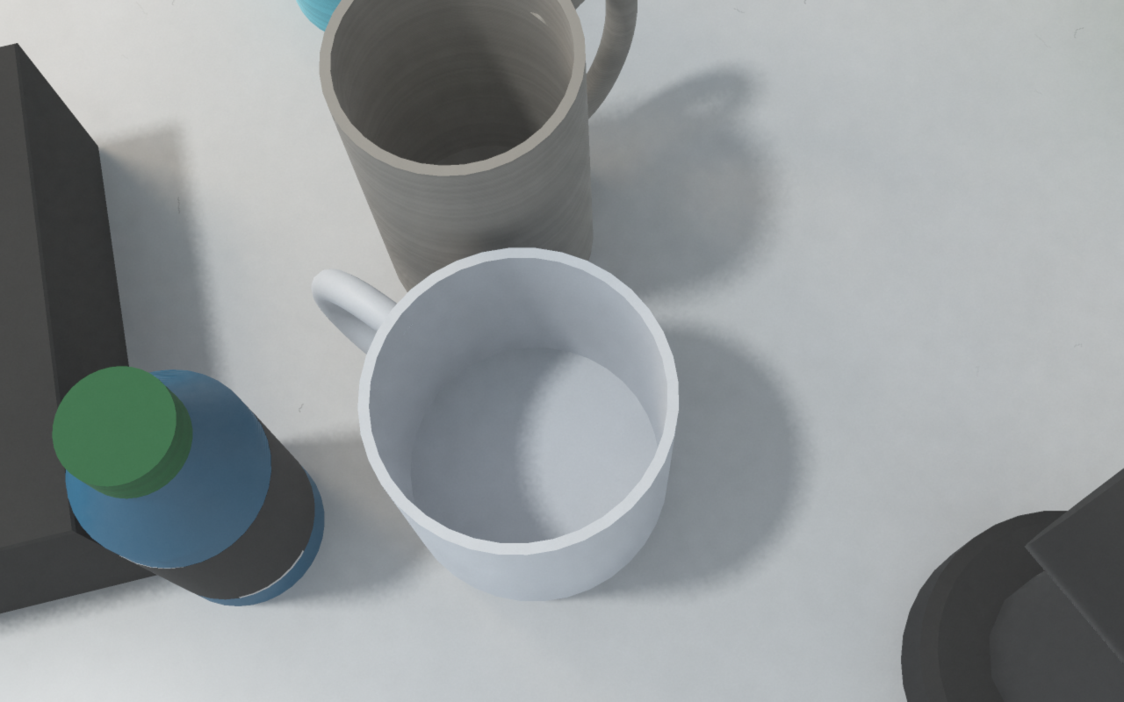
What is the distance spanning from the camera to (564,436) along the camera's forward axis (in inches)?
16.88

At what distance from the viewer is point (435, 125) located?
1.449 ft

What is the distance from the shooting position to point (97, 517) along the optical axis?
1.103 feet

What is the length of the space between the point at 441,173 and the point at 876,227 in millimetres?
180

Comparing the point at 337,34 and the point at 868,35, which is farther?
the point at 868,35

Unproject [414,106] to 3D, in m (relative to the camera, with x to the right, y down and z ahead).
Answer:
(-0.047, -0.078, 0.423)

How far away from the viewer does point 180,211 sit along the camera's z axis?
1.528ft

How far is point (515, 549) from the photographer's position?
341mm

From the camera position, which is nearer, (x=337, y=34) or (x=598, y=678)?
(x=337, y=34)

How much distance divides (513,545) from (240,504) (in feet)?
0.237

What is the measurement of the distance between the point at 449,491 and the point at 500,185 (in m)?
0.119

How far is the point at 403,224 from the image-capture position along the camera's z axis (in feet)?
1.237

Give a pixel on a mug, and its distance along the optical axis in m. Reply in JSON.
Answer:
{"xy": [515, 415], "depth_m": 0.432}

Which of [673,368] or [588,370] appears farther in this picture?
[588,370]

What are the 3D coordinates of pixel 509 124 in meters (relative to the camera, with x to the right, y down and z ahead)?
(-0.018, -0.077, 0.448)

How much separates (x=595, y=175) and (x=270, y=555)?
17.4 centimetres

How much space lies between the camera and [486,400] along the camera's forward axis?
1.424 ft

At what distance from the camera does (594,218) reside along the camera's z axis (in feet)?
1.504
